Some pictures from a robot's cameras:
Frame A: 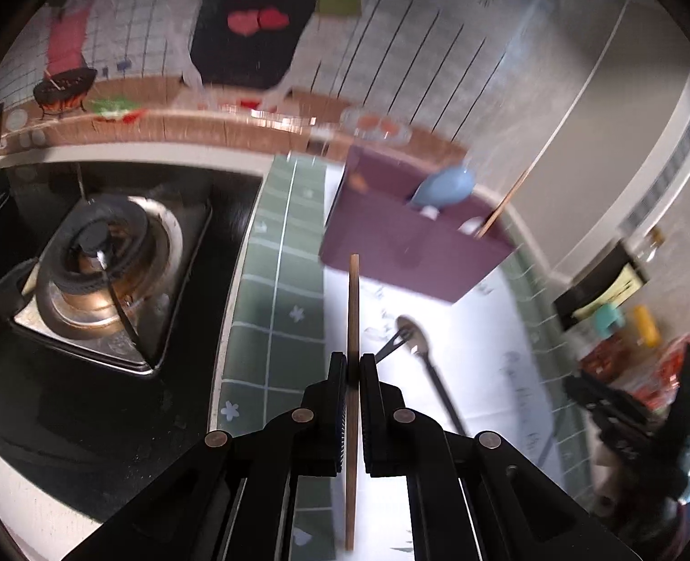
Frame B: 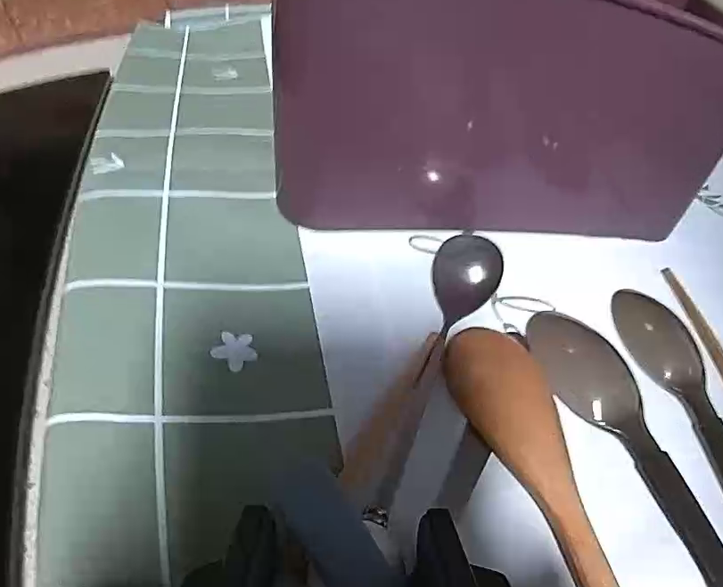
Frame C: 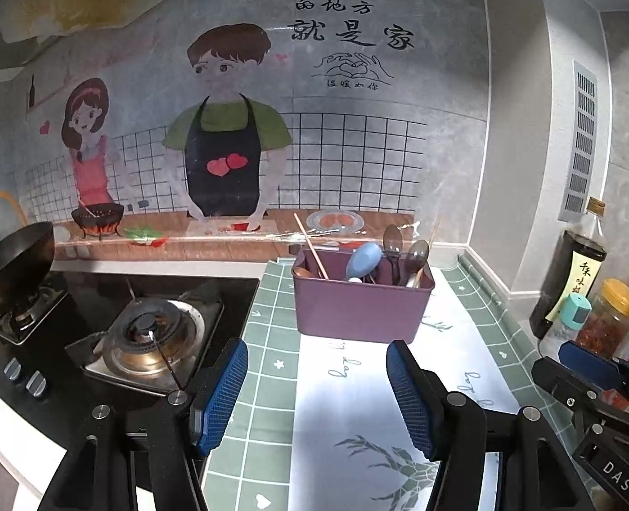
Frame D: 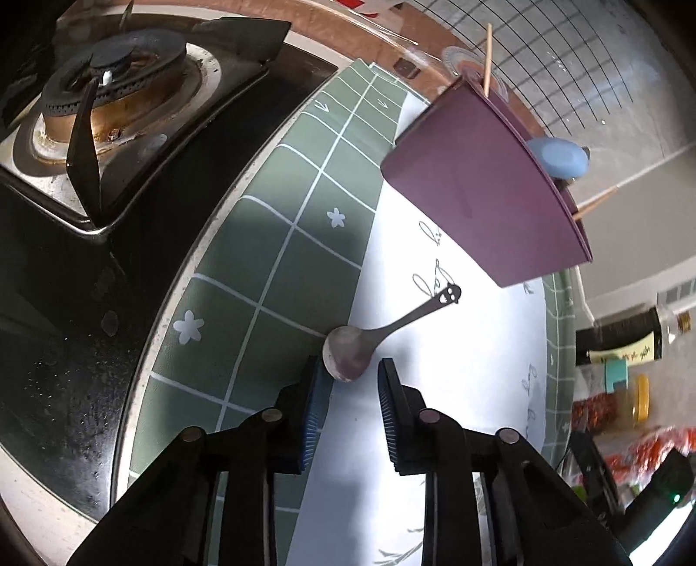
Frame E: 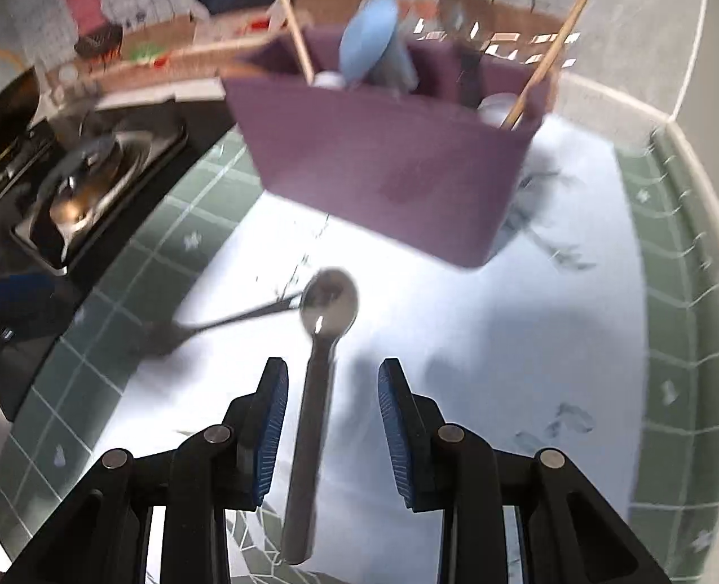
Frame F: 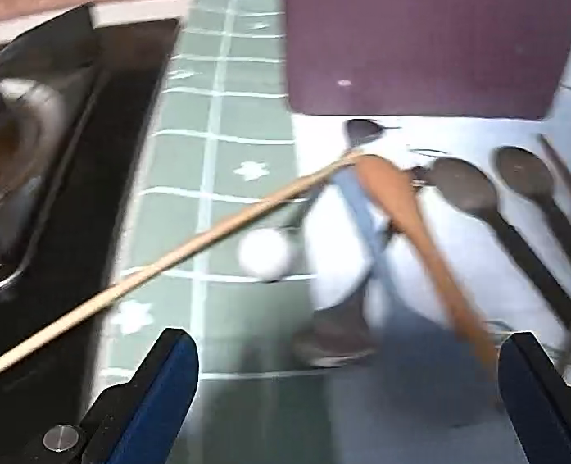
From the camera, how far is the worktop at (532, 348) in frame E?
177mm
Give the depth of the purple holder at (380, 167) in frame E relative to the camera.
173mm
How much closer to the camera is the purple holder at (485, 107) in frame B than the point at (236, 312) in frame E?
29mm
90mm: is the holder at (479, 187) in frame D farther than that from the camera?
yes
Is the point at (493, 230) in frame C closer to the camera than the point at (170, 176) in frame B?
no
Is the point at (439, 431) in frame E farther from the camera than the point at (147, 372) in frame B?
no
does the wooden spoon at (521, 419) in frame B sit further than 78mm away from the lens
yes
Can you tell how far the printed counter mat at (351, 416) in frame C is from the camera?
278mm
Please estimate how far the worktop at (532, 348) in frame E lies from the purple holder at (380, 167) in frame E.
129mm
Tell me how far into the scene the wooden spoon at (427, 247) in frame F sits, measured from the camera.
217mm
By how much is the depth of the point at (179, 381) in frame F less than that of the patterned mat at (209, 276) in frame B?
73mm
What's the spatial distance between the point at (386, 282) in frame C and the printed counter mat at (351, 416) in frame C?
210mm
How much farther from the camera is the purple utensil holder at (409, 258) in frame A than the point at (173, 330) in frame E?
74mm
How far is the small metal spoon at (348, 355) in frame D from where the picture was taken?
135mm
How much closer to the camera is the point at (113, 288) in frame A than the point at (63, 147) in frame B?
48mm
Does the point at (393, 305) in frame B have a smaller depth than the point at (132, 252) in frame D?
no
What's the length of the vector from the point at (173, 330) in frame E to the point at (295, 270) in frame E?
87mm
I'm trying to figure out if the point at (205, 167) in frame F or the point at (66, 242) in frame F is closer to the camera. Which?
the point at (66, 242) in frame F
